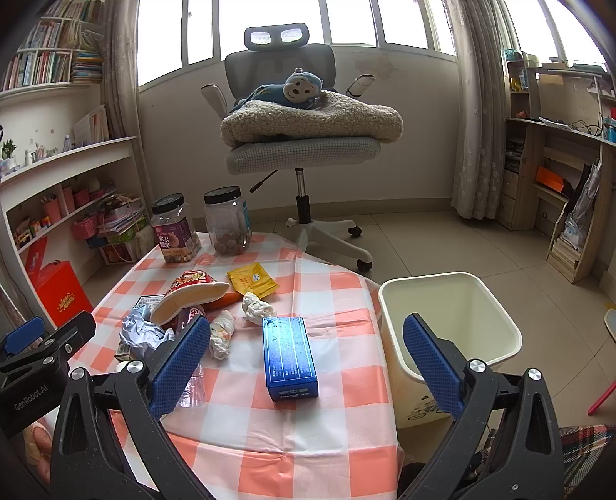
Q1. Tell me the distance from the viewpoint to the folded fleece blanket at <312, 119>. No need to be exact. Tell me briefly.
A1. 57 cm from the camera.

Q2. Tell me the distance from the viewpoint to the tiled floor at <442, 246>. No need to be exact. Tell me briefly.
A2. 102 cm from the camera.

Q3. Tell me the distance from the viewpoint to the office chair at <303, 150>. No need to be exact. Tell me briefly.
A3. 58 cm from the camera.

Q4. Tell me the distance from the viewpoint to the checked cloth at <339, 415>. No need to be exact. Tell me briefly.
A4. 22 cm from the camera.

Q5. Tell me the distance from the viewpoint to the plush monkey at <300, 87>. No need to be exact. Tell me briefly.
A5. 57 cm from the camera.

Q6. Tell me the distance from the viewpoint to the surface at <169, 192>. No need to be exact. Tell me briefly.
A6. 132 cm from the camera.

